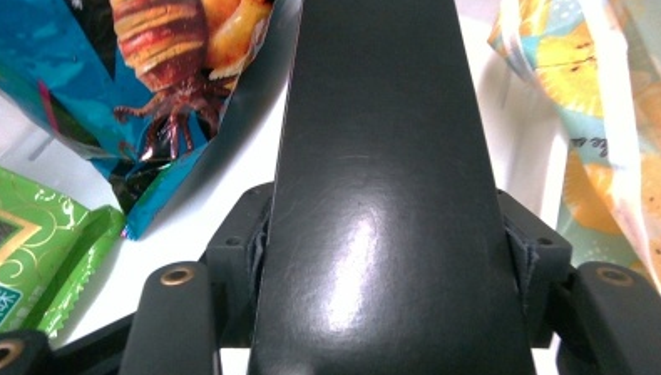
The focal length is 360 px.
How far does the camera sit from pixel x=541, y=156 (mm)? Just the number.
132

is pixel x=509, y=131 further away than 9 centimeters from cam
yes

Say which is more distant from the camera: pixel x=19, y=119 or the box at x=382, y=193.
pixel x=19, y=119

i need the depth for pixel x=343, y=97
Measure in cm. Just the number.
9.4

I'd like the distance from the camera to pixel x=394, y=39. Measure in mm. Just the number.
108

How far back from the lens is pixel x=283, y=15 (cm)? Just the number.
19.6

